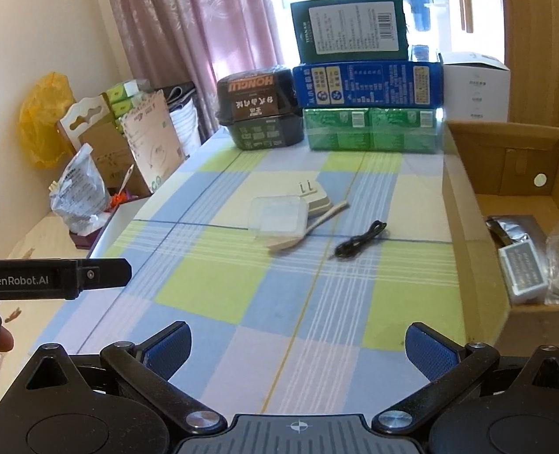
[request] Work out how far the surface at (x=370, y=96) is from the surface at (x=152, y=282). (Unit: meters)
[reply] Roughly 0.492 m
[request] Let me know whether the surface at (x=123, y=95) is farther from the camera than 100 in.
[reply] No
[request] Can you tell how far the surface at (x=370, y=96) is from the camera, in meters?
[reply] Roughly 0.556 m
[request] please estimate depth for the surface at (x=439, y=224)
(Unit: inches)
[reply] Roughly 17.0 in
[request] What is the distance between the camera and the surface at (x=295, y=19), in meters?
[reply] Roughly 0.509 m
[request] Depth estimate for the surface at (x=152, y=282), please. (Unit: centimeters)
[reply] Roughly 46.7 cm
